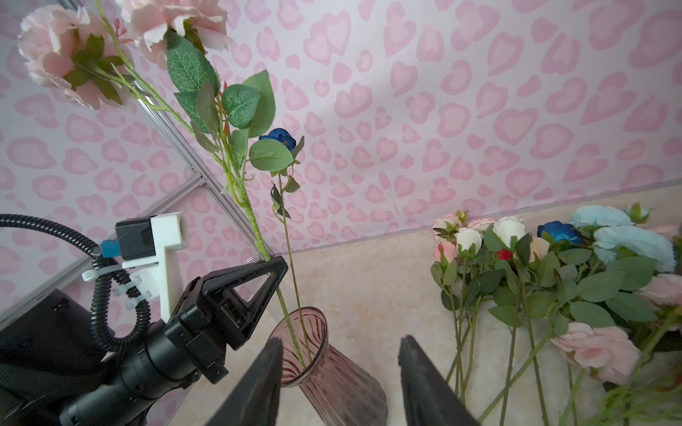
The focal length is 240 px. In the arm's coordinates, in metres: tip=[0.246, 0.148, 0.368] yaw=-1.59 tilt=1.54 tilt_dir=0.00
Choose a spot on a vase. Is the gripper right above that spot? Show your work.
Vase: pixel (346, 397)
Where the gripper would land: below the image
Offset right in the image ≈ -0.118 m
Offset up in the image ≈ 0.117 m
Image right, in the arm's axes = (cos(yaw), sin(yaw)) = (cos(-1.59), sin(-1.59)) = (-0.019, -1.000)
Image up, in the arm's axes = (-sin(yaw), cos(yaw)) = (1.000, -0.019)
Move = offset right × image right + offset up × image up = -0.118 × (-0.019, -1.000) + 0.117 × (1.000, -0.019) = (0.119, 0.116) m
New position = tip + move = (0.246, 0.148) + (0.119, 0.116) = (0.365, 0.264) m
Distance to move = √(0.119² + 0.116²) = 0.166 m
Lined up (within 0.02 m)? 0.166 ≥ 0.02, so no
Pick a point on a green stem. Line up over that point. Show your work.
Green stem: pixel (581, 375)
Where the gripper would land: below the image
Offset right in the image ≈ 0.168 m
Offset up in the image ≈ 0.112 m
Image right, in the arm's axes = (cos(yaw), sin(yaw)) = (cos(-1.59), sin(-1.59)) = (-0.019, -1.000)
Image up, in the arm's axes = (-sin(yaw), cos(yaw)) = (1.000, -0.019)
Move = offset right × image right + offset up × image up = 0.168 × (-0.019, -1.000) + 0.112 × (1.000, -0.019) = (0.109, -0.170) m
New position = tip + move = (0.246, 0.148) + (0.109, -0.170) = (0.355, -0.022) m
Distance to move = √(0.109² + (-0.170)²) = 0.202 m
Already lined up (within 0.02 m)? 0.202 ≥ 0.02, so no
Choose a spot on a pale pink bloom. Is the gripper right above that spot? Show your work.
Pale pink bloom: pixel (602, 349)
Where the gripper would land: below the image
Offset right in the image ≈ 0.193 m
Offset up in the image ≈ 0.114 m
Image right, in the arm's axes = (cos(yaw), sin(yaw)) = (cos(-1.59), sin(-1.59)) = (-0.019, -1.000)
Image up, in the arm's axes = (-sin(yaw), cos(yaw)) = (1.000, -0.019)
Move = offset right × image right + offset up × image up = 0.193 × (-0.019, -1.000) + 0.114 × (1.000, -0.019) = (0.110, -0.195) m
New position = tip + move = (0.246, 0.148) + (0.110, -0.195) = (0.356, -0.047) m
Distance to move = √(0.110² + (-0.195)²) = 0.224 m
Lined up (within 0.02 m)? 0.224 ≥ 0.02, so no
